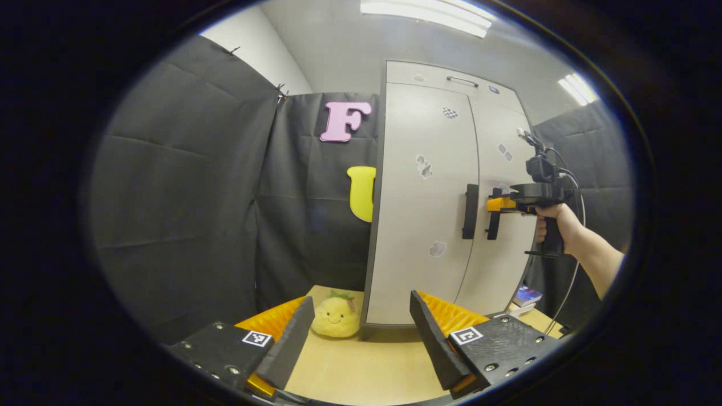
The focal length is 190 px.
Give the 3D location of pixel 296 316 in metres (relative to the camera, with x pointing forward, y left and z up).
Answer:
(0.103, 0.047, -0.094)

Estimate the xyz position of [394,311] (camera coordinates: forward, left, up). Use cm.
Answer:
(44.0, -9.8, -35.8)

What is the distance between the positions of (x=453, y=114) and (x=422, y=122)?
0.371 feet

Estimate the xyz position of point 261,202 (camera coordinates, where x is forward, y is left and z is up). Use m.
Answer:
(0.972, 0.592, 0.007)

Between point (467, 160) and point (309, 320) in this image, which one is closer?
point (309, 320)

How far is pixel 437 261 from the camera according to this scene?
432mm

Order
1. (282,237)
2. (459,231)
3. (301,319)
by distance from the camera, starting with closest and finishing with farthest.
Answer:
1. (301,319)
2. (459,231)
3. (282,237)

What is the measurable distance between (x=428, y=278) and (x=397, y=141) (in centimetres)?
42.7

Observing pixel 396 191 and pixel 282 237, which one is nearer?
pixel 396 191

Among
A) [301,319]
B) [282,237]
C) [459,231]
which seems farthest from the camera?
[282,237]

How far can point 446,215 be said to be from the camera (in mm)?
430

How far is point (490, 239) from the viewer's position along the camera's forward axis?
395 millimetres

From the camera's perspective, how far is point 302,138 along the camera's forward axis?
101.0 centimetres

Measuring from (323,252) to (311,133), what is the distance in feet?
2.661

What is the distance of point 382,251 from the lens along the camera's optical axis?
0.449 metres

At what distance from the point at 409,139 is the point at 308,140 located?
0.751 m

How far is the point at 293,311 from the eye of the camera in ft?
0.369

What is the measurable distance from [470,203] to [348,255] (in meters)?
0.737

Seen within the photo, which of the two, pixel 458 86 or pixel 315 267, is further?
pixel 315 267

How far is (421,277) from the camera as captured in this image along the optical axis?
43.6 centimetres

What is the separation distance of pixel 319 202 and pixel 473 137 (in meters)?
0.813

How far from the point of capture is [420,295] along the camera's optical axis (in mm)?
137

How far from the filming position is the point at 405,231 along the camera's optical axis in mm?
444
